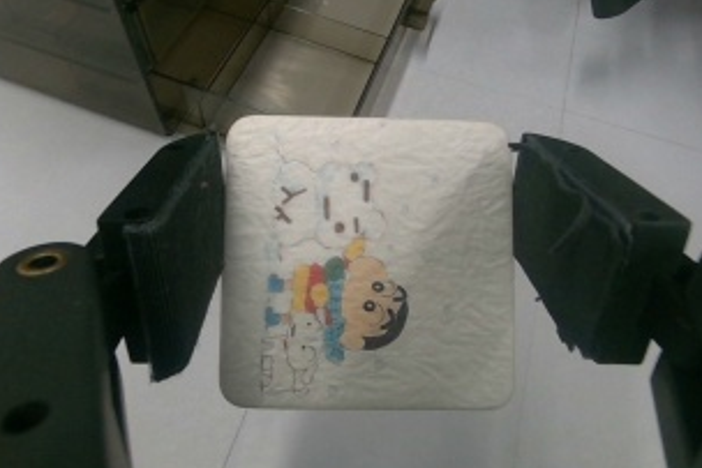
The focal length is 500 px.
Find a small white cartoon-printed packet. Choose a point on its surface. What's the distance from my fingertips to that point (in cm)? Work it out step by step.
Where the fingertips would meet: at (357, 195), depth ≈ 10.8 cm
Small white cartoon-printed packet: at (370, 305), depth ≈ 8.8 cm
Ahead = object depth - fingertip depth = 8.8 - 10.8 = -2.0 cm
Right of the fingertips ≈ 0.2 cm
Down from the fingertips ≈ 2.0 cm
Straight-line distance = √(ahead² + right² + down²) = √((-2.0)² + 0.2² + 2.0²) = 2.8 cm
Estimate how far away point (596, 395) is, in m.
0.183
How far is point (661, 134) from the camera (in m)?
0.248
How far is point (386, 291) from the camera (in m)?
0.088
